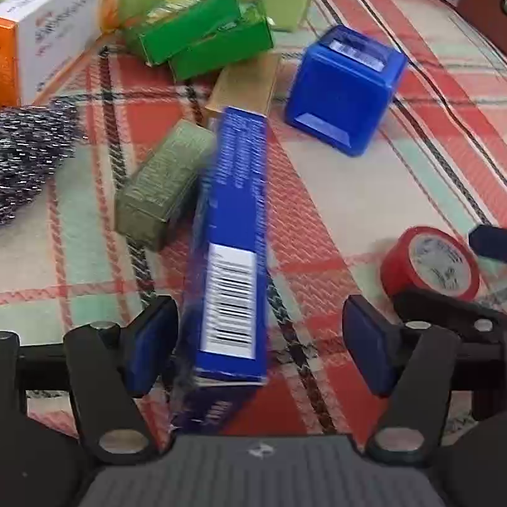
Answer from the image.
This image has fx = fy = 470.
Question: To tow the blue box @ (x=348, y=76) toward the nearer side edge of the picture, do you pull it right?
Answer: yes

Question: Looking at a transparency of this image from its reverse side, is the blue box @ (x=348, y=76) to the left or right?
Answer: left

